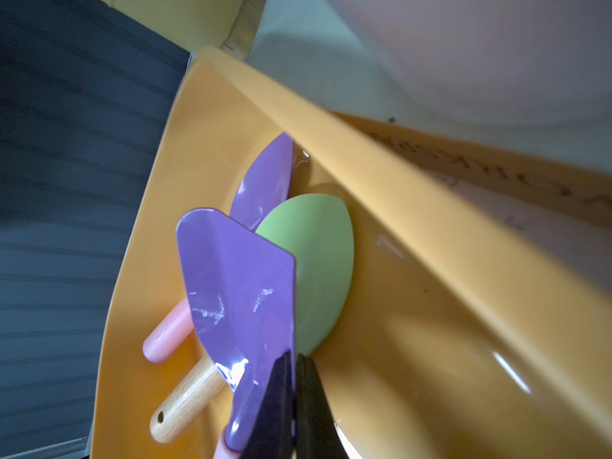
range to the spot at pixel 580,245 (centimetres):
7
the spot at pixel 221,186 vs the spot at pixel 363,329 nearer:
spot at pixel 363,329
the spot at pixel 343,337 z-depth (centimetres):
12
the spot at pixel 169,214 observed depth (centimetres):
19
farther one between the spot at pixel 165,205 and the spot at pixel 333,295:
spot at pixel 165,205
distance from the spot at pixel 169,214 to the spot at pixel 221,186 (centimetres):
4
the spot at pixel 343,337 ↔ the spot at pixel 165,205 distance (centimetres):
15
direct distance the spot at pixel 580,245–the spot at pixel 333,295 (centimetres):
8
